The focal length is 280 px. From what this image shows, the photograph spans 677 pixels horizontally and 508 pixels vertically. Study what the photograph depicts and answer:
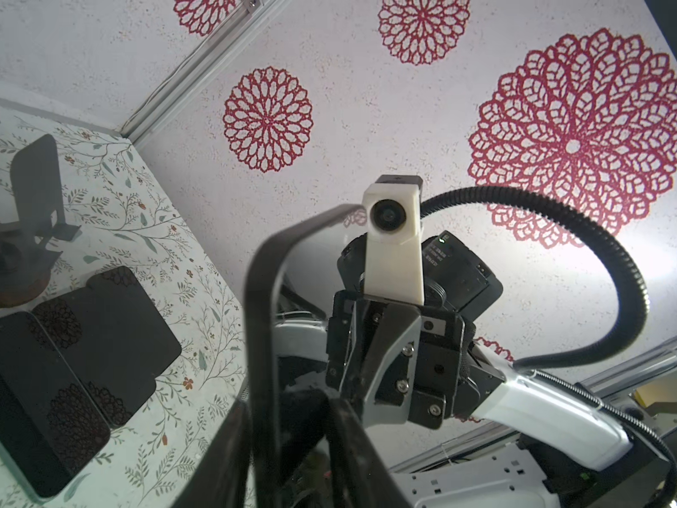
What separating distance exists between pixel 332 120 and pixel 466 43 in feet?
0.943

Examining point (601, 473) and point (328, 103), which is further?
point (328, 103)

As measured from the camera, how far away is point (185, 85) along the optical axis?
57.8 cm

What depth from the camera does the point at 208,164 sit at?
63.7 centimetres

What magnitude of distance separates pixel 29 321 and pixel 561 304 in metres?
0.900

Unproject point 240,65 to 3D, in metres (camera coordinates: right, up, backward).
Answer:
(-0.220, 0.391, -0.599)

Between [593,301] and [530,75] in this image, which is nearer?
[530,75]

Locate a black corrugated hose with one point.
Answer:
[630, 308]

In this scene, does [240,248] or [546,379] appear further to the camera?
[240,248]

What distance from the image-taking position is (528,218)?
663mm

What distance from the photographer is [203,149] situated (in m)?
0.631

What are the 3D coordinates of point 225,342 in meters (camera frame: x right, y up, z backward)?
(-0.214, -0.155, -0.505)

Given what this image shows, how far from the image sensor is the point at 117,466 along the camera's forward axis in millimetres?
250

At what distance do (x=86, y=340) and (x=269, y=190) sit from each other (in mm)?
457

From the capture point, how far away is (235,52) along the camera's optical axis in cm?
58.6

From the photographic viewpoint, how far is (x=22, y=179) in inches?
7.23

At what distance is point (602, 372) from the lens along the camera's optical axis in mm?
733

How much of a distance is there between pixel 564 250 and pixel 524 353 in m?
0.227
